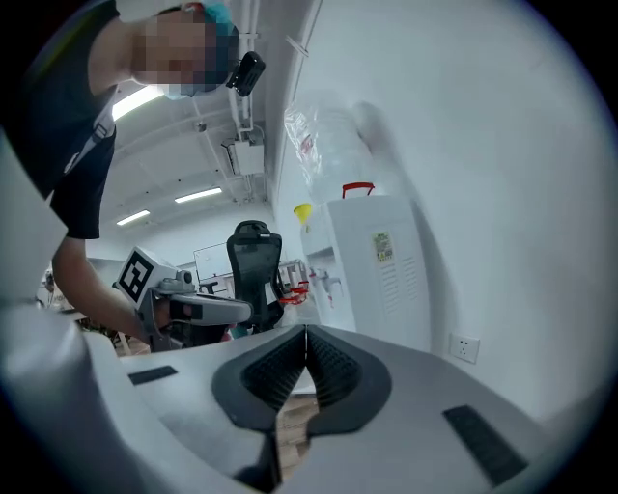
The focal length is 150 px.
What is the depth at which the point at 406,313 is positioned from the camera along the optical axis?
1.080ft

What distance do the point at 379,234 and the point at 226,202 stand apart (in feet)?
16.58

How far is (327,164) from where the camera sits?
0.40 meters

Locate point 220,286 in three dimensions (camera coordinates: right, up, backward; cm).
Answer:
(-248.4, -96.6, -369.4)

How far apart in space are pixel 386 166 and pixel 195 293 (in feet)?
2.02

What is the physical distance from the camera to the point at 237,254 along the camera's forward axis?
0.87 metres

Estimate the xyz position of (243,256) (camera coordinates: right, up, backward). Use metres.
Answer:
(-0.430, -0.029, -0.918)

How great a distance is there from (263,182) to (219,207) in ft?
5.56

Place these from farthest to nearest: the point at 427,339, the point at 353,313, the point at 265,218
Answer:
the point at 265,218 → the point at 427,339 → the point at 353,313

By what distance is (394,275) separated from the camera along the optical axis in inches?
12.82

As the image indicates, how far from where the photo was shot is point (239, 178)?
3.31m

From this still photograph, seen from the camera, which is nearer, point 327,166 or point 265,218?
point 327,166

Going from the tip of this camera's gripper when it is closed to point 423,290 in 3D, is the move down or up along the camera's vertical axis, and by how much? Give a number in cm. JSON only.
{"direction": "down", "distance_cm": 6.1}

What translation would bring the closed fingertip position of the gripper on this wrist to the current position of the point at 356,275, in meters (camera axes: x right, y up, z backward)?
(0.109, 0.003, -0.191)

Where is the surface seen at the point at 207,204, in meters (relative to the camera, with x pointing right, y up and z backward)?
(-3.166, 1.494, -3.887)

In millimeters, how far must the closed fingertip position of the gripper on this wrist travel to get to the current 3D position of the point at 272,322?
1088

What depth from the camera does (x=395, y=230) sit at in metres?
0.34

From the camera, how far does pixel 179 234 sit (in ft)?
12.20

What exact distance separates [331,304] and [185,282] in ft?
1.41

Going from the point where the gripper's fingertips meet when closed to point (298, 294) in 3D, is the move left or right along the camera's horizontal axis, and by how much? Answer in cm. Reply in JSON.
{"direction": "left", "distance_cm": 5.6}

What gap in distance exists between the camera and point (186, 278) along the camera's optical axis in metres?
0.19

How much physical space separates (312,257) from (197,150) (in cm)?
358.2

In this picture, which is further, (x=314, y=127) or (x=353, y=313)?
(x=314, y=127)

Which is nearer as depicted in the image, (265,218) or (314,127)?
(314,127)

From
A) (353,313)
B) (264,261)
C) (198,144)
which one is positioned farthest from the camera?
(198,144)

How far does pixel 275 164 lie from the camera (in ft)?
8.06

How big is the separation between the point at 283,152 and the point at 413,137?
1842mm
